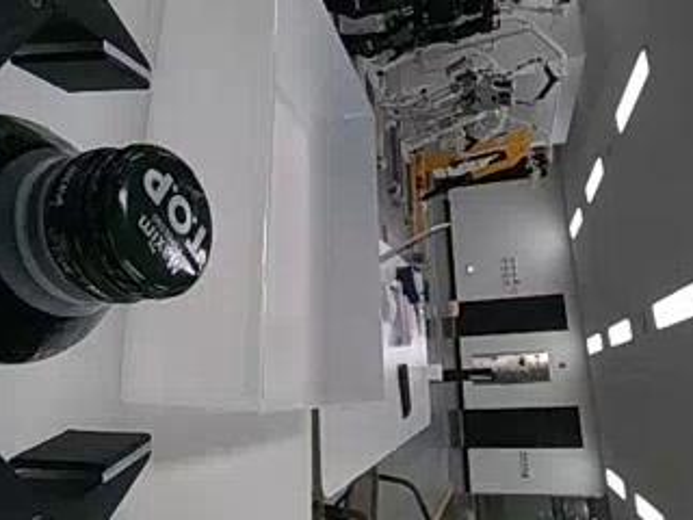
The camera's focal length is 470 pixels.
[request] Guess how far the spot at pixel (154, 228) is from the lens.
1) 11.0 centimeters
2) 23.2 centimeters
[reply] 1
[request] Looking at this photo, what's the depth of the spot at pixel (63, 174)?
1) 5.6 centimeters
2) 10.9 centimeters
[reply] 2
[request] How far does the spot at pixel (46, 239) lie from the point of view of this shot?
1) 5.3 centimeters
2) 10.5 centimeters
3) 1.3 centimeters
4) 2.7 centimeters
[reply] 2
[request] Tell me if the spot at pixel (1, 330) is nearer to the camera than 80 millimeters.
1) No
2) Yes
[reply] 1
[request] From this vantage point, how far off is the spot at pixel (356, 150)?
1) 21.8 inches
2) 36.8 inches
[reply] 1
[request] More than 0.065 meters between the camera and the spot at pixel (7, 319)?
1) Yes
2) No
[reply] 1
